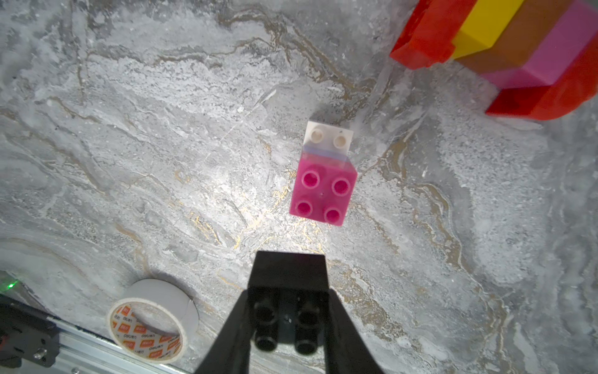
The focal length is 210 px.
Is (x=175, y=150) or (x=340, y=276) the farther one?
(x=340, y=276)

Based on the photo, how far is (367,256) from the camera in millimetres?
190

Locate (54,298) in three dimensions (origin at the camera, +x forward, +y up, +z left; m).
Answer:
(0.253, -0.131, 0.286)

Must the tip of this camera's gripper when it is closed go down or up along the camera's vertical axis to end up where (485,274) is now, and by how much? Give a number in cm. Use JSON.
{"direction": "down", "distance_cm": 2.5}

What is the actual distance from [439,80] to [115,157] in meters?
0.264

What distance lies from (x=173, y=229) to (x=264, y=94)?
147 millimetres

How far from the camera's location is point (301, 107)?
6.16 inches

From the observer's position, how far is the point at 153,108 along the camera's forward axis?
0.550 feet

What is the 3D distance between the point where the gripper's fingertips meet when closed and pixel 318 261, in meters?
0.021

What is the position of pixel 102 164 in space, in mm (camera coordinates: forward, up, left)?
(188, 15, 169)

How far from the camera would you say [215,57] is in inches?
5.97

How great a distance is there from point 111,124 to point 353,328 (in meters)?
0.220

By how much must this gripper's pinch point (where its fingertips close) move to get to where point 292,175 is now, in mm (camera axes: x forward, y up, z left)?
(78, 57, -1)

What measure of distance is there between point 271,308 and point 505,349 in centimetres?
27.5

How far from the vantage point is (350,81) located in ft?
0.486

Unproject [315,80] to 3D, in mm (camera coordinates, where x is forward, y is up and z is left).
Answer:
(150, 68, -19)

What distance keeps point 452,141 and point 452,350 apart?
8.03 inches

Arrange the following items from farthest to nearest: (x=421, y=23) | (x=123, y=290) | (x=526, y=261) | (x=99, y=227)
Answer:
(x=123, y=290)
(x=99, y=227)
(x=526, y=261)
(x=421, y=23)

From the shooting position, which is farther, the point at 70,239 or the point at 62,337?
the point at 62,337

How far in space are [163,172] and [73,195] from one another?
103mm

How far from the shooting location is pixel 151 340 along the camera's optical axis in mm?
247

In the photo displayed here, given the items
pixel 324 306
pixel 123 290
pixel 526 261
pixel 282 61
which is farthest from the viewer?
pixel 123 290

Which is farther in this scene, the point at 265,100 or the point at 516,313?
the point at 516,313

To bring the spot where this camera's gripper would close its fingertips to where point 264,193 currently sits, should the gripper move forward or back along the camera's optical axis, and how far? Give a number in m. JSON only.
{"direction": "forward", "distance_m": 0.086}

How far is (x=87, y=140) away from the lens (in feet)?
0.598

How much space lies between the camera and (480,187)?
0.162 meters

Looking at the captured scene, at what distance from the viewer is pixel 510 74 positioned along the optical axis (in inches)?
4.78
